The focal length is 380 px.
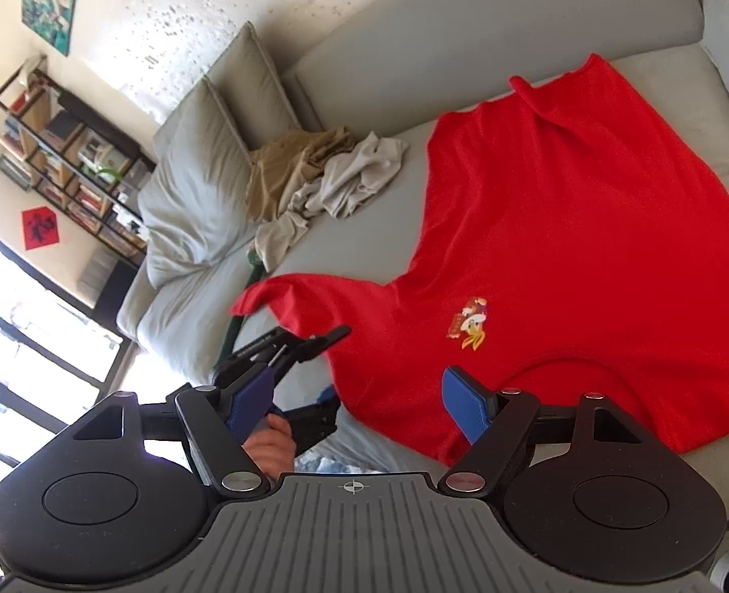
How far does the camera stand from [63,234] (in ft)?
7.785

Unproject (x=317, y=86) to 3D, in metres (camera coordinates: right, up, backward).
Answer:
(-0.113, 0.506, -0.814)

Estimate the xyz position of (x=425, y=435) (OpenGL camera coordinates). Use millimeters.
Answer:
(51, -116, -299)

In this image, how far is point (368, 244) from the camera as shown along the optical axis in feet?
1.839

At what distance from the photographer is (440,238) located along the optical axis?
1.497ft

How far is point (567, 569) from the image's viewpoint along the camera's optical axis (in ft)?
0.120

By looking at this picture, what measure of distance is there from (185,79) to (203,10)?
347 millimetres

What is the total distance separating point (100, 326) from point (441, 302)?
10.599ft

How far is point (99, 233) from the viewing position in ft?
8.110

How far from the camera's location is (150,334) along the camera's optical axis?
3.746 feet

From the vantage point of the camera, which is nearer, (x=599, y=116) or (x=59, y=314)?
(x=599, y=116)

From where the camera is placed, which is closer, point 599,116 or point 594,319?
point 594,319

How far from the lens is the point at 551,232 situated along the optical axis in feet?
1.127

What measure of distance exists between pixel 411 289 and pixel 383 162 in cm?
30.9

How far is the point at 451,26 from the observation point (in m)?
0.543

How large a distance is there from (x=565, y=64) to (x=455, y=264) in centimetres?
41.4

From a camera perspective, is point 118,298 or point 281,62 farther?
point 118,298

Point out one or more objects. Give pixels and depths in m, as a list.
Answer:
- pillows [192,184]: 0.992 m
- red T-shirt [568,230]: 0.330 m
- grey sofa [375,230]: 0.569 m
